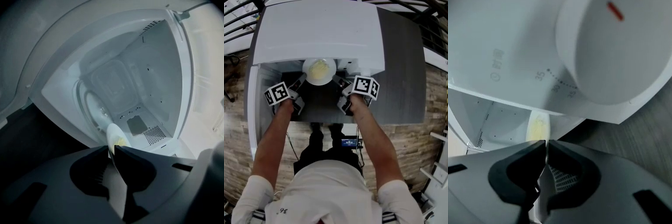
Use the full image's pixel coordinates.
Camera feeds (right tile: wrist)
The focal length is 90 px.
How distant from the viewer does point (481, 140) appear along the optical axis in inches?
9.87

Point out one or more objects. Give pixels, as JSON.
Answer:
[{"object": "big white round dial knob", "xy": [620, 35]}]

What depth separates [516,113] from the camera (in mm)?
409

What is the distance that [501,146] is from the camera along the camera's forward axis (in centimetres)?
29.7

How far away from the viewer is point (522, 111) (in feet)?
1.407

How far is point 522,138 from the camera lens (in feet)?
1.164

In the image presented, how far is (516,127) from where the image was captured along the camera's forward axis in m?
0.382

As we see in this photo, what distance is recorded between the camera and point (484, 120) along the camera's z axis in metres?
0.285

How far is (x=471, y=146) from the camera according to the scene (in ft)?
0.697
